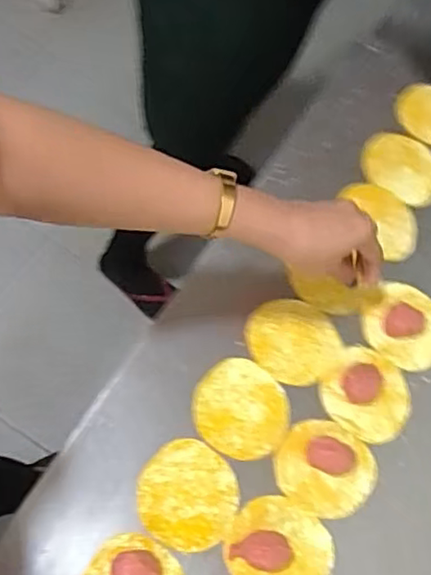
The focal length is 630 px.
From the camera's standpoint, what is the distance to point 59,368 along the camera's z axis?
1.397 metres

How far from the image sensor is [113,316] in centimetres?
143.9

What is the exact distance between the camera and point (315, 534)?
52.5cm

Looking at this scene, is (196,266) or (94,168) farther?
(196,266)

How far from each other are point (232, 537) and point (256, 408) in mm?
112

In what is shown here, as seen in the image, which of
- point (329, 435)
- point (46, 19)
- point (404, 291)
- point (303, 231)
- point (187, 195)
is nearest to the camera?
point (187, 195)

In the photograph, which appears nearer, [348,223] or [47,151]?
[47,151]

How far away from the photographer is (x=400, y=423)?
575mm

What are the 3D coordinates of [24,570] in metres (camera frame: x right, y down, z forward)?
(-0.149, 0.221, 0.483)

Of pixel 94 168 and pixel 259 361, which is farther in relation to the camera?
pixel 259 361

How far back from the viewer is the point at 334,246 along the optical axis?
49.8cm

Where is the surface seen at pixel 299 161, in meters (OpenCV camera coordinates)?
(0.091, -0.136, 0.687)

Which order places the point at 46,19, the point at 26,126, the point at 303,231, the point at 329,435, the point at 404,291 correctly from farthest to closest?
1. the point at 46,19
2. the point at 404,291
3. the point at 329,435
4. the point at 303,231
5. the point at 26,126

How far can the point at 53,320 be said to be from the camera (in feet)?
4.763

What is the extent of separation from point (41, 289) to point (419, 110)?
1.006 meters

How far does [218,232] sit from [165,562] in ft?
0.870

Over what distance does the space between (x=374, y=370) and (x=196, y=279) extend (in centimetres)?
18.7

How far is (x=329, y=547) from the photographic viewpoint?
521 millimetres

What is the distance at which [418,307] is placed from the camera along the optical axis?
2.030ft

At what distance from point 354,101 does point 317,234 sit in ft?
0.944

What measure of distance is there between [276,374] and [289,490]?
0.340ft

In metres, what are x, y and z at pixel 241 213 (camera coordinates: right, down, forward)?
(0.019, -0.053, 0.457)

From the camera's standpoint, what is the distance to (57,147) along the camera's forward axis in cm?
38.1
